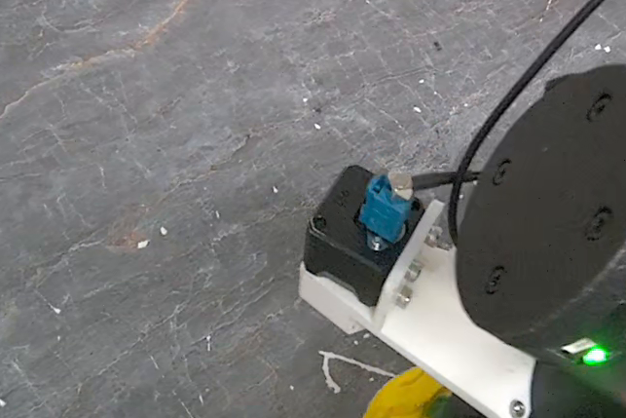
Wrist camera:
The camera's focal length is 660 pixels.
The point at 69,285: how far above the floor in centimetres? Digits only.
0.0

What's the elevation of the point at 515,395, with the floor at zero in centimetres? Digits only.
14.2

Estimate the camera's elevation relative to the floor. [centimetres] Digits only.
33.9

